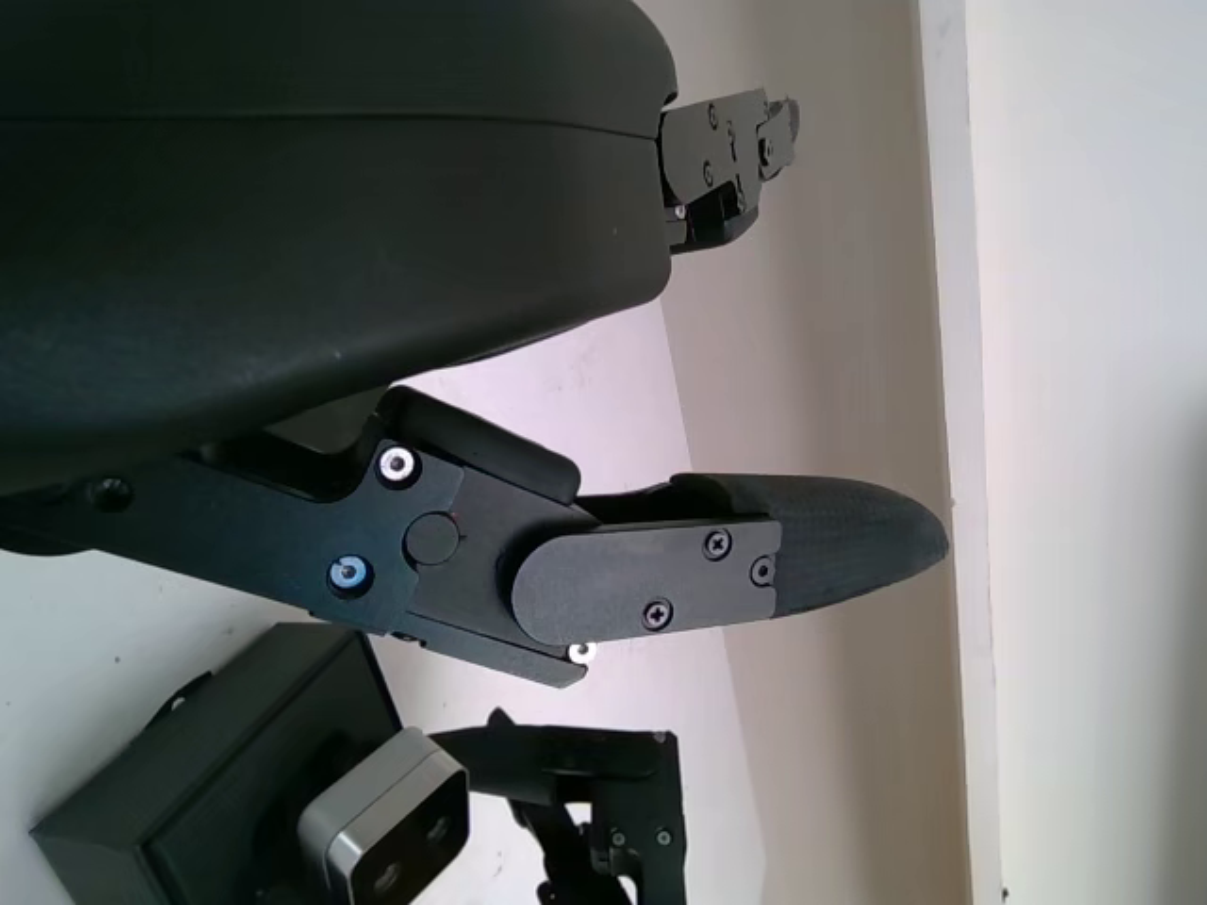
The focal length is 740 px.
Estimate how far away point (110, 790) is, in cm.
17.6
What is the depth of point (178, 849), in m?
0.163
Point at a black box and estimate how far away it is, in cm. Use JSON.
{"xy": [185, 821], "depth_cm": 16.5}
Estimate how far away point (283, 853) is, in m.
0.190
